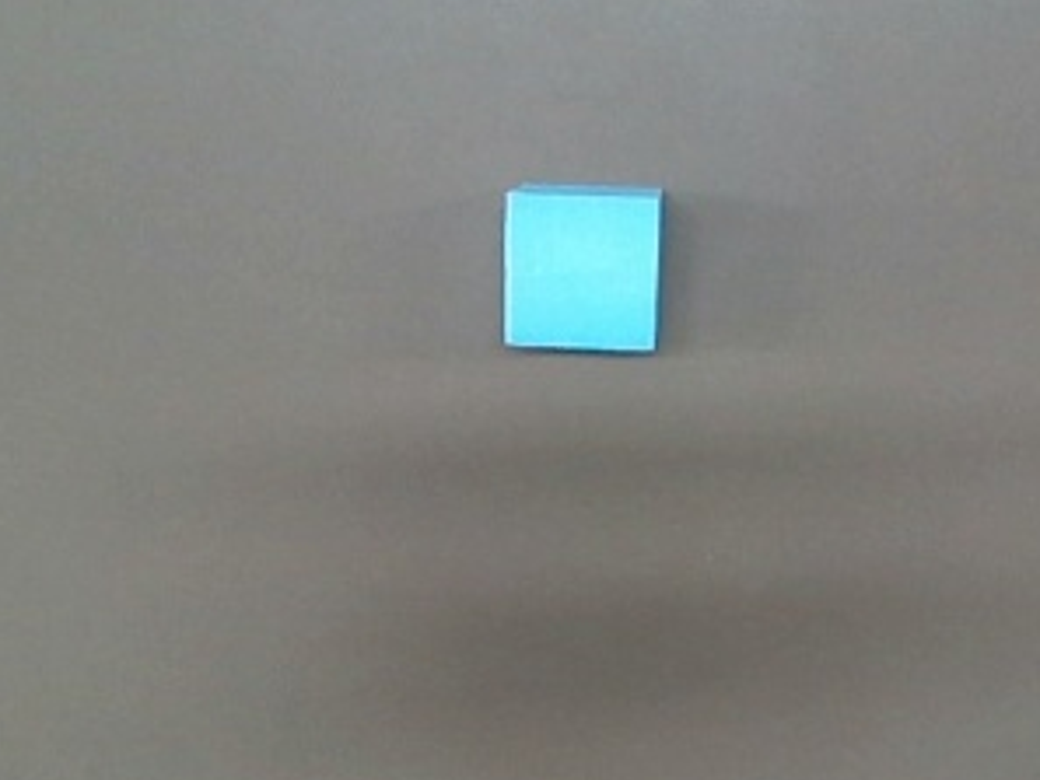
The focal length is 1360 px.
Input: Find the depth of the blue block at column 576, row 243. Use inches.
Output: 21
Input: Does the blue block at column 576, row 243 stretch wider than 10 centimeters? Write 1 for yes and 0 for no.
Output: 0
